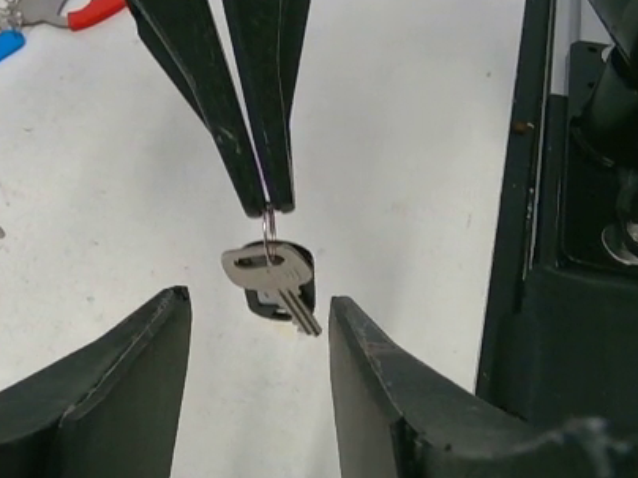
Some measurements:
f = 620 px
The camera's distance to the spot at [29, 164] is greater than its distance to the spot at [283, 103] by 23.9 centimetres.
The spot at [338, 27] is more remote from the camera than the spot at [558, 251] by 12.5 centimetres.
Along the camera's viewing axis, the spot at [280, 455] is 28.6 centimetres out.
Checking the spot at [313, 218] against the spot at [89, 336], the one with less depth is the spot at [89, 336].
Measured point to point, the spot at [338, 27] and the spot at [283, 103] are 35.0 centimetres apart.
